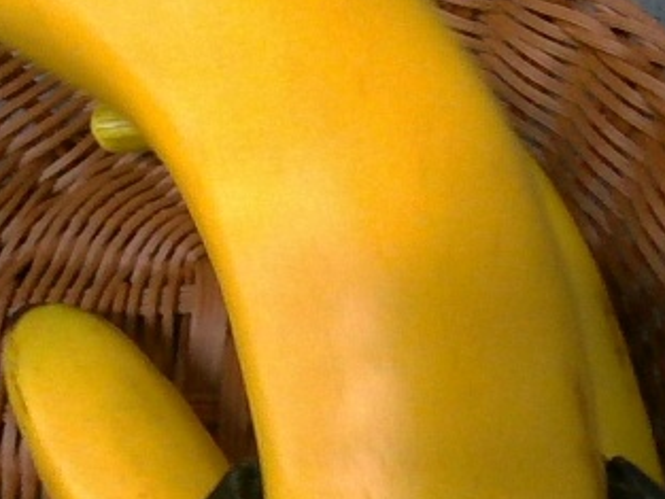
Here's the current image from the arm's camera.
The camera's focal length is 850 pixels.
the spot at (211, 459) camera range ... 186 mm
the yellow banana at (347, 255) camera range ... 78 mm
the spot at (164, 75) camera range ... 83 mm
the spot at (530, 215) camera range ... 84 mm
the spot at (396, 298) camera range ... 77 mm
